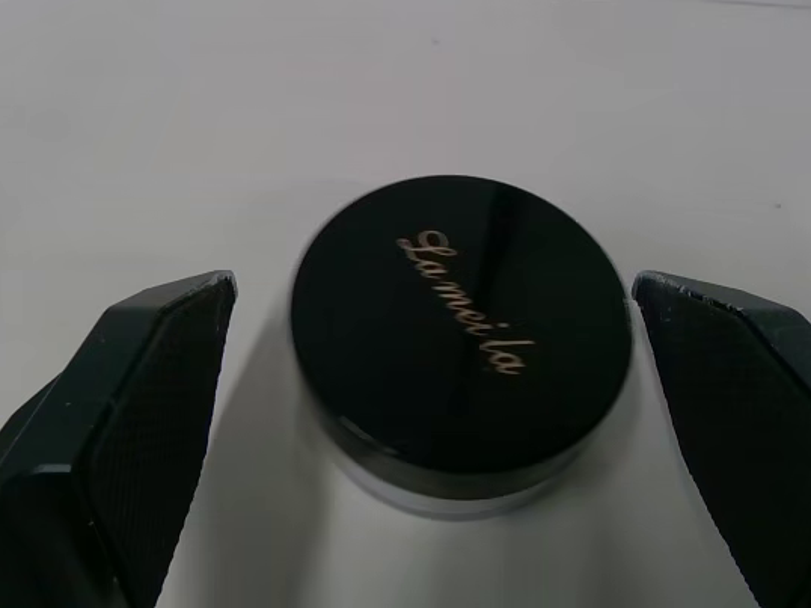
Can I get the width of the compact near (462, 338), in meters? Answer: roughly 0.053 m
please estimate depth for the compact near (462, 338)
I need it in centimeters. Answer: 9.0 cm.
